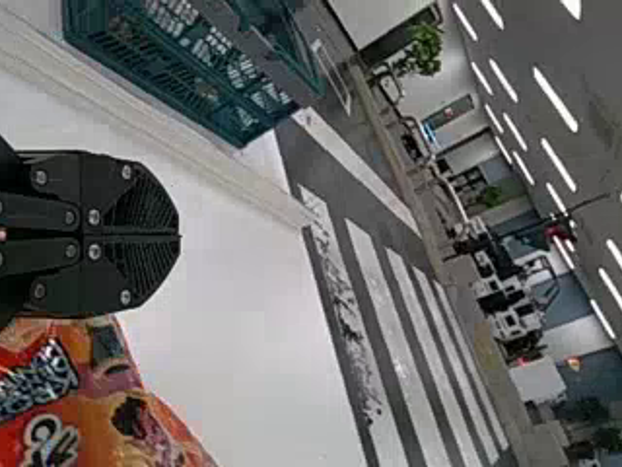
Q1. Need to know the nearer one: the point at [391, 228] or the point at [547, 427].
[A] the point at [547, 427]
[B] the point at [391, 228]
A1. B

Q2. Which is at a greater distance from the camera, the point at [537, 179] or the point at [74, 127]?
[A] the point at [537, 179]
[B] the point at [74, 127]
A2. A

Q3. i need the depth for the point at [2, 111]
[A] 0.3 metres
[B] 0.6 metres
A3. A

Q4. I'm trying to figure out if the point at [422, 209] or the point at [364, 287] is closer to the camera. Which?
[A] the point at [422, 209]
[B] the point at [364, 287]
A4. B

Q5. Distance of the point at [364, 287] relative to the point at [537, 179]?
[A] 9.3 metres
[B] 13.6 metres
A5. A

